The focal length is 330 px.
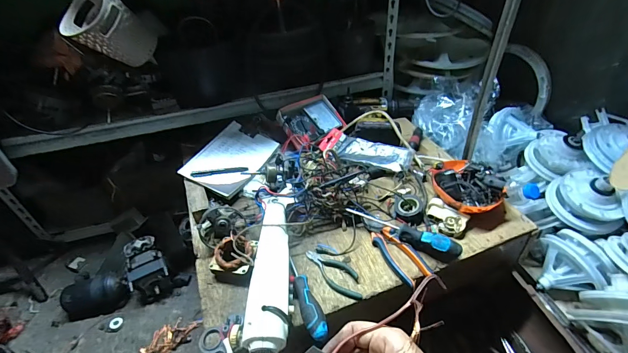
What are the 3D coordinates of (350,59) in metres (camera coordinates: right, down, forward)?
(0.112, -0.357, 1.000)

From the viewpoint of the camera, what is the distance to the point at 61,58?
857 mm

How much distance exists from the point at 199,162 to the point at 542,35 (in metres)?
1.26

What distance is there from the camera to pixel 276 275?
547mm

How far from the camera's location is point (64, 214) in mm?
1069

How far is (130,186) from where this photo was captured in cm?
100.9

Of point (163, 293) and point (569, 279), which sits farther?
point (163, 293)

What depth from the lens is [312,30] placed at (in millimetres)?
922

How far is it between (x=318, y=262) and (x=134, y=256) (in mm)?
592

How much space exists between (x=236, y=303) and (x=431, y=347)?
43.3 centimetres

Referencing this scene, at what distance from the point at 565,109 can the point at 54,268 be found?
1.74 meters

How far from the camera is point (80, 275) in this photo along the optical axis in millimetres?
1032

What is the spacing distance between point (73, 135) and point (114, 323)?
1.719ft

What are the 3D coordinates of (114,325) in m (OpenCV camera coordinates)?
(-0.546, 0.407, 0.897)

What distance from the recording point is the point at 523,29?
1.26 meters

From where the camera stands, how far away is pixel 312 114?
906 mm

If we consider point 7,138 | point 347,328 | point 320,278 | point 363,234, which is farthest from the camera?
point 7,138

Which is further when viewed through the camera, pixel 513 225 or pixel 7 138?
pixel 7 138

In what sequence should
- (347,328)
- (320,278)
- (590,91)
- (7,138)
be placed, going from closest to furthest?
(347,328)
(320,278)
(7,138)
(590,91)

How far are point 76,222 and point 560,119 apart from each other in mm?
1656

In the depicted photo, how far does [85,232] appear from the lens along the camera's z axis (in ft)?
3.63

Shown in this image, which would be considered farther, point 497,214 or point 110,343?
point 110,343

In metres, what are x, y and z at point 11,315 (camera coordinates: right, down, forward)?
(-0.853, 0.391, 0.927)
